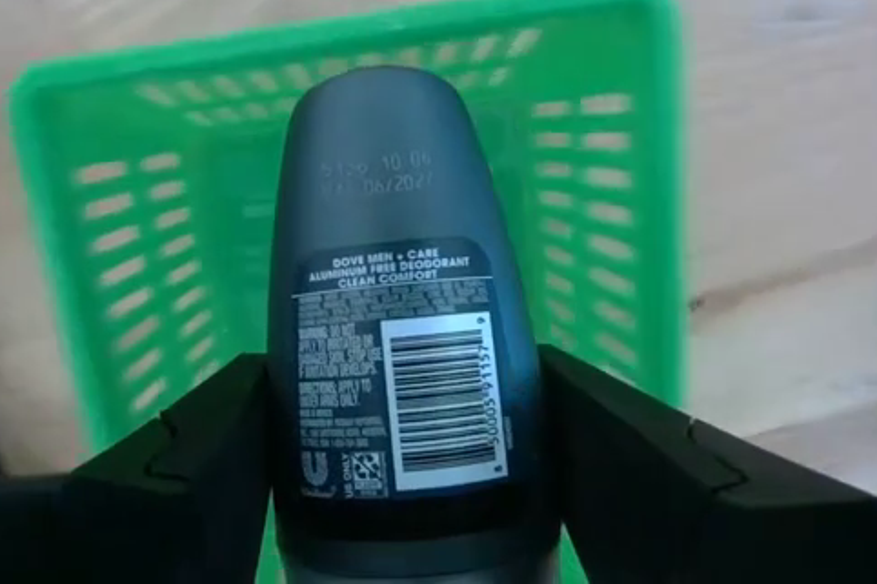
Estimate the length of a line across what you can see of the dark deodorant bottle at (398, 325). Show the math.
Real span ~ 3.9 cm
Edge pixels: (269, 331), (527, 321)
Span in the image = sqrt((527 - 269)**2 + (331 - 321)**2) = 258 px
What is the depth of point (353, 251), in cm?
8.6
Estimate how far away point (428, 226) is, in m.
0.085
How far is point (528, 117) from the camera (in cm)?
15.1
